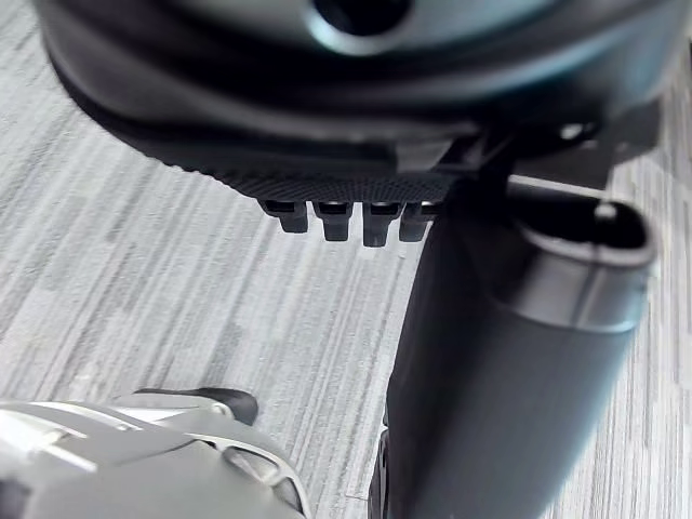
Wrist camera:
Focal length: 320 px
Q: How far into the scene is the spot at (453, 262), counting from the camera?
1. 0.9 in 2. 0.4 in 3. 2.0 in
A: 3. 2.0 in
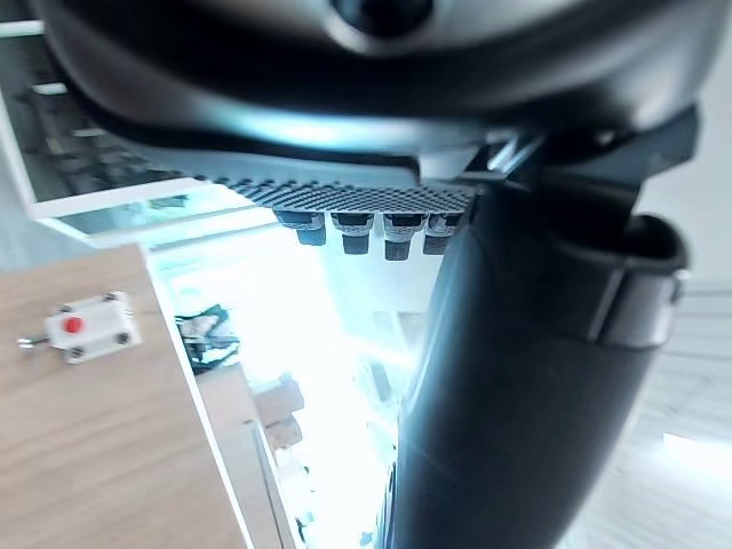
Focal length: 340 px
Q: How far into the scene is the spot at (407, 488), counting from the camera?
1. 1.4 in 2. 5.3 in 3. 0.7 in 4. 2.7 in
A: 4. 2.7 in
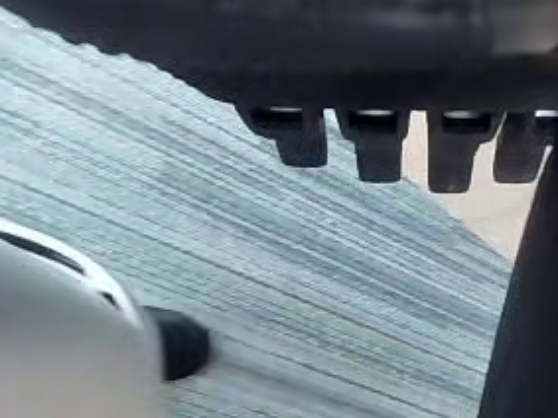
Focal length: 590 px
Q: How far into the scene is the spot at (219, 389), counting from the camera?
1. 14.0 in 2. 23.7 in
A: 2. 23.7 in
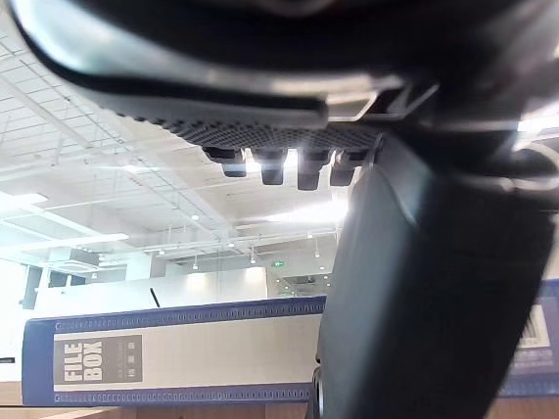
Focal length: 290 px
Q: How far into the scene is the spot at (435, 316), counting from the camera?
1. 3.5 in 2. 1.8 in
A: 2. 1.8 in
